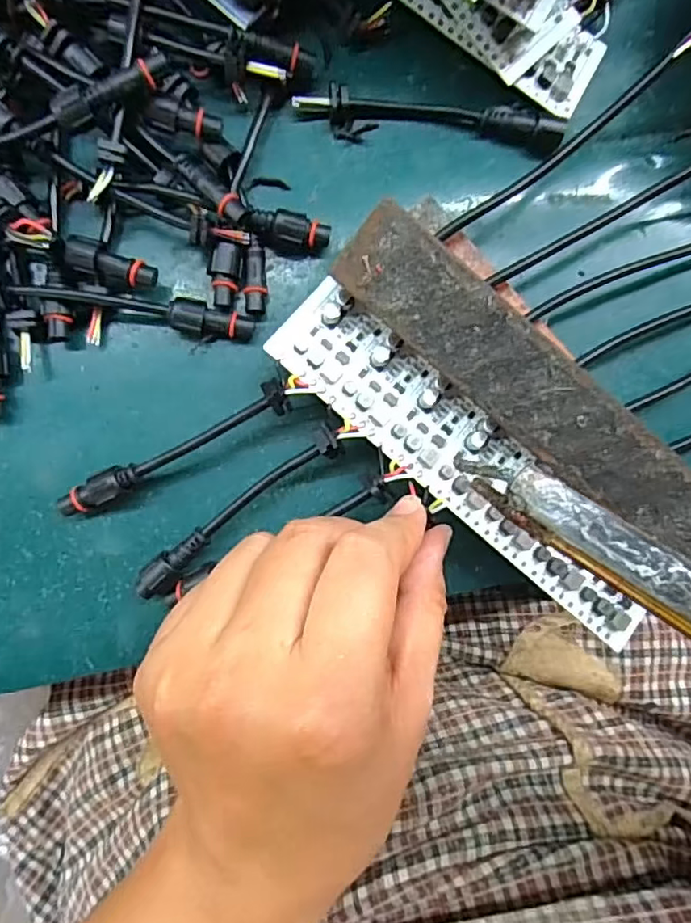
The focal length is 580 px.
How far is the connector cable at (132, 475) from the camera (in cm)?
21.7
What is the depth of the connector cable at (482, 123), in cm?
23.2
